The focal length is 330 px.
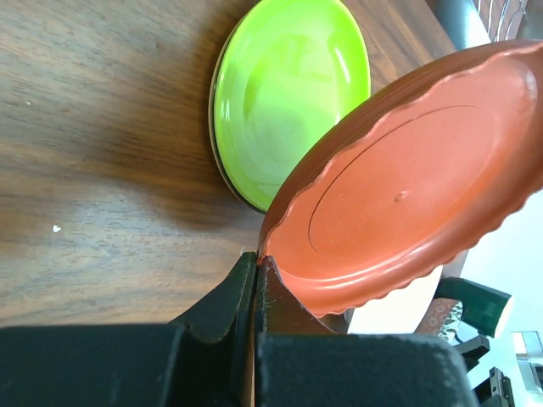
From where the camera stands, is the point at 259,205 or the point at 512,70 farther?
the point at 259,205

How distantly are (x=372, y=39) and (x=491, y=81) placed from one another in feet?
0.645

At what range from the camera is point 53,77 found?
148 millimetres

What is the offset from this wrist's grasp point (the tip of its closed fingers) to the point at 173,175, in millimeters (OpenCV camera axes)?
(-55, -43, 53)

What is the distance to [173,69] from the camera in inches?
7.22

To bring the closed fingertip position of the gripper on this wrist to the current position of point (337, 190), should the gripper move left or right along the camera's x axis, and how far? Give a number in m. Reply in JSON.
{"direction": "right", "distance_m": 0.034}

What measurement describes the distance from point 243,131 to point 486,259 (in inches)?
30.52

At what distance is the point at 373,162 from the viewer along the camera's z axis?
0.139m

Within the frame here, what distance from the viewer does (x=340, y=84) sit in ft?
0.855

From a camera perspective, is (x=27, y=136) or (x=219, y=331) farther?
(x=27, y=136)

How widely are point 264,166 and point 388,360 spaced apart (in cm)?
20.6

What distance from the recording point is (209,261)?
0.779 feet

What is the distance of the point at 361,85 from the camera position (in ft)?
0.879

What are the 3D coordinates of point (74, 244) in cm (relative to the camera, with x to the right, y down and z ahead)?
(-10.7, 2.0, 17.3)

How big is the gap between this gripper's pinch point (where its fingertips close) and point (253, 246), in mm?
116

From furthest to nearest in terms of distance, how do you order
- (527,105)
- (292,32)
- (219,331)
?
(292,32) > (527,105) > (219,331)

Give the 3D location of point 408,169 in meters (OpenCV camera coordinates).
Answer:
(0.061, -0.017, 0.153)

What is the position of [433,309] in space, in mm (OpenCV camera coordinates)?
(262, 173, 548)

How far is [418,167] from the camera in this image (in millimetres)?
156

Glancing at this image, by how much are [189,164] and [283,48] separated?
9.7cm

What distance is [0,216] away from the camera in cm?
14.8

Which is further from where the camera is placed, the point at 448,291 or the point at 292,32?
the point at 448,291

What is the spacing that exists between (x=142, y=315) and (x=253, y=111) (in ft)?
0.492

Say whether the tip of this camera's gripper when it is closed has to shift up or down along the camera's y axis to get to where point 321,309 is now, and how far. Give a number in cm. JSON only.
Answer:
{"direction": "down", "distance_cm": 3.8}

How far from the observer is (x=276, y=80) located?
0.223 meters

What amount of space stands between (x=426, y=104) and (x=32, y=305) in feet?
0.676

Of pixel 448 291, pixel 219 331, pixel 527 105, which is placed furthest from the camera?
pixel 448 291
